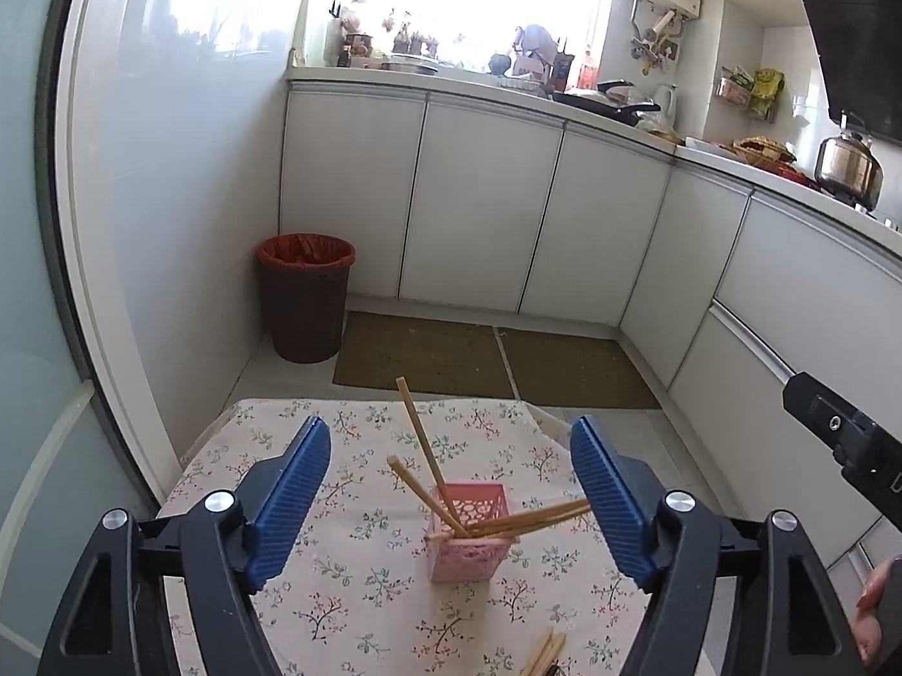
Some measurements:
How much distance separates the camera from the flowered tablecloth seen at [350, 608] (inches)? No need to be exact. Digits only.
12
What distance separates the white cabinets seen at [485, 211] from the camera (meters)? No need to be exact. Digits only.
1.14
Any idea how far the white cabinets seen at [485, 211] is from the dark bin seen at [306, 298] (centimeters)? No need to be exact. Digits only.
57
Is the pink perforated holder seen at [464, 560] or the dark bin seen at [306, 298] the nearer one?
pink perforated holder
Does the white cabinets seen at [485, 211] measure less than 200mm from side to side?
no
